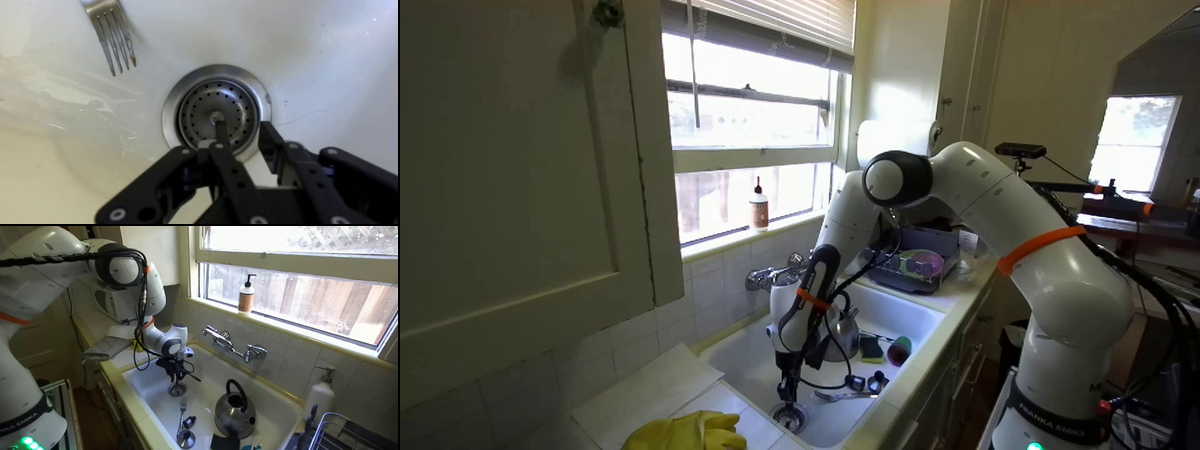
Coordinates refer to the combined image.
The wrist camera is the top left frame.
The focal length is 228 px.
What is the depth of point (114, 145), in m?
0.227
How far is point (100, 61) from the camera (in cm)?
20.1
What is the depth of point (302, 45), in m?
0.210
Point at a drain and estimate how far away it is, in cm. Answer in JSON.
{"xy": [171, 113], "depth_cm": 22.3}
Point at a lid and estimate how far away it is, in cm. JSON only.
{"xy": [212, 101], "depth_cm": 22.5}
